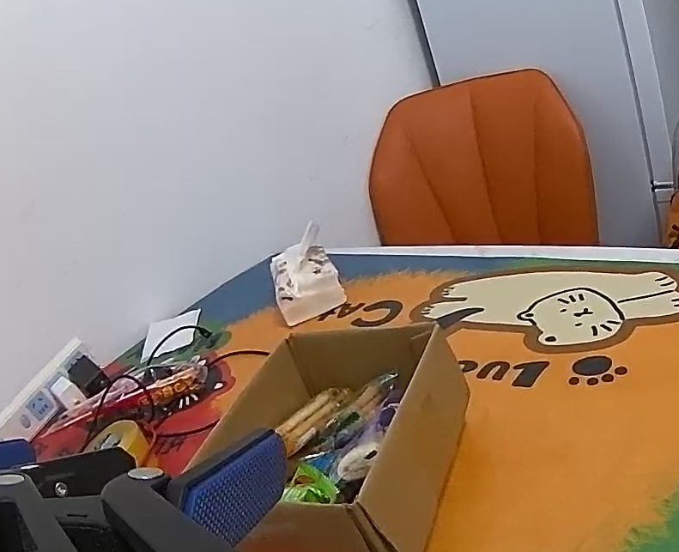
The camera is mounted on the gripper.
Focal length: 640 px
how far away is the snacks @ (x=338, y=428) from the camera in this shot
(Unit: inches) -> roughly 20.0 in
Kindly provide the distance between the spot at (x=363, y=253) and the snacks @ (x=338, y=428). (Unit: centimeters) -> roughly 56.4 cm
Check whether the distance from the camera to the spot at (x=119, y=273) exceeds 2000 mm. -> no
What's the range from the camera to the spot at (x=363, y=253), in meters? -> roughly 1.048 m
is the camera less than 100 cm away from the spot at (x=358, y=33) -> no
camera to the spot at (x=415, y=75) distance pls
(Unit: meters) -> roughly 1.488 m
